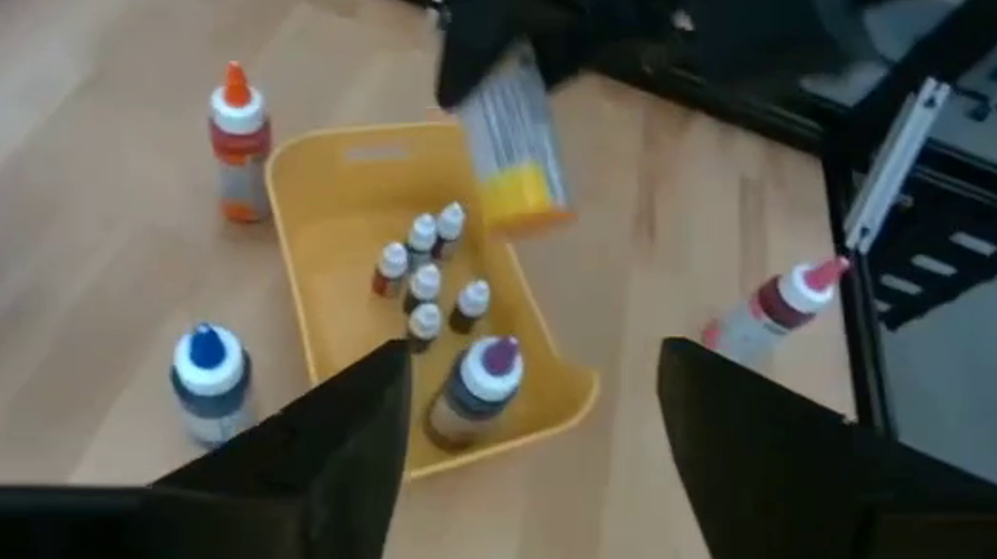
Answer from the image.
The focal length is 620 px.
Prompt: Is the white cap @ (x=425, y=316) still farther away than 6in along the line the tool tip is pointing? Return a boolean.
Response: true

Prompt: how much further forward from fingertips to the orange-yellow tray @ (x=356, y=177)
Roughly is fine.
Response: 30cm

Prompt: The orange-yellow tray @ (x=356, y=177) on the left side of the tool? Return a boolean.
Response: true

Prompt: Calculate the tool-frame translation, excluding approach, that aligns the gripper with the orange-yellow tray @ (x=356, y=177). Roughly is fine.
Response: 8cm left; 3cm down

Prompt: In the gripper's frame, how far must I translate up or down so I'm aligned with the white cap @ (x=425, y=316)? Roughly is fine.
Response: 10cm down

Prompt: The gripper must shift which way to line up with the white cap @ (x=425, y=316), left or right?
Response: left

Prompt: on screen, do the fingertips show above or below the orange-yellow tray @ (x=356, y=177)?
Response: below

